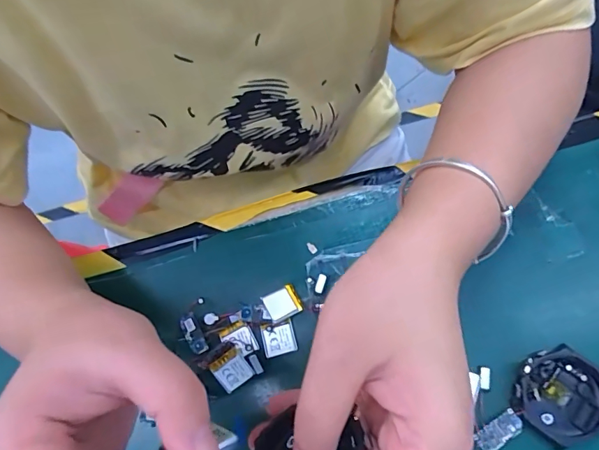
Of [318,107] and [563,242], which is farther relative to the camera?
[318,107]

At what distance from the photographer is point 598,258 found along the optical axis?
0.280 metres

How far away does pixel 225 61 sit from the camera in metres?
0.276

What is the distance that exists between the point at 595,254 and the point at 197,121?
0.281m

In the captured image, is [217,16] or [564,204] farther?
[564,204]

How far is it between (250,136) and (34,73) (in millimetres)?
141

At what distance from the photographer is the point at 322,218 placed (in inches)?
12.41

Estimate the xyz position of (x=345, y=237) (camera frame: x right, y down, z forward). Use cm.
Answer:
(3.3, 0.9, 30.7)

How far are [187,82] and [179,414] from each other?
0.673ft

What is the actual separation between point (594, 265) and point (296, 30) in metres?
0.243

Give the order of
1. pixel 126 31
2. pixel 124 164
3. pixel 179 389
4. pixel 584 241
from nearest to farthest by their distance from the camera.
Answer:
1. pixel 179 389
2. pixel 126 31
3. pixel 584 241
4. pixel 124 164

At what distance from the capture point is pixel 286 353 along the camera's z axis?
283 millimetres

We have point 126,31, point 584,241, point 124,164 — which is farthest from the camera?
point 124,164

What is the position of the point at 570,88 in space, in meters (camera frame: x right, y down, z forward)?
(0.165, -0.083, 0.262)

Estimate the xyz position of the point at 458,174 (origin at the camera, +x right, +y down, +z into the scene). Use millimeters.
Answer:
(81, -26, 218)

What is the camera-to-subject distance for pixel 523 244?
29.2 centimetres

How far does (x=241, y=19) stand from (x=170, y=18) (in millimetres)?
41

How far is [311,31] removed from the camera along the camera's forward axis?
0.880ft

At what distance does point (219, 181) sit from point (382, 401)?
0.994 feet

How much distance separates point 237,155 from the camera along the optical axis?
33.3cm

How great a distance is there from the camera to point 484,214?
0.693ft

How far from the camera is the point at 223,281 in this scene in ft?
1.001

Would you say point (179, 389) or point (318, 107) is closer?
point (179, 389)
